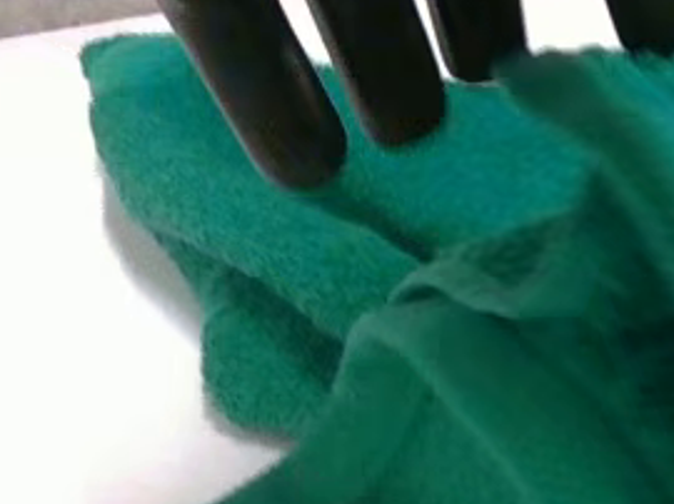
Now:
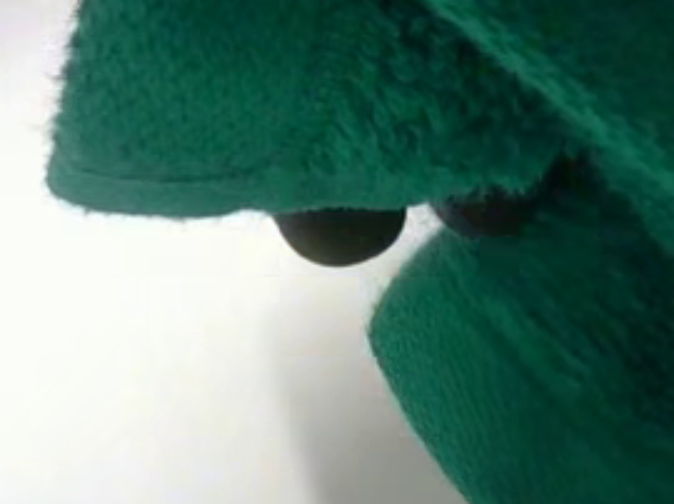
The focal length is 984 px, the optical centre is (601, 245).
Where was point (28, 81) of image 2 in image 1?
out of view
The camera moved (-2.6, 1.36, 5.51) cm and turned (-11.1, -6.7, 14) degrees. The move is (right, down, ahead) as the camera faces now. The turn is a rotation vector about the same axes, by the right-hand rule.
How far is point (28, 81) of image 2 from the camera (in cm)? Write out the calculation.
In image 1: out of view, so can't triangulate
Depth ≈ 46.5 cm
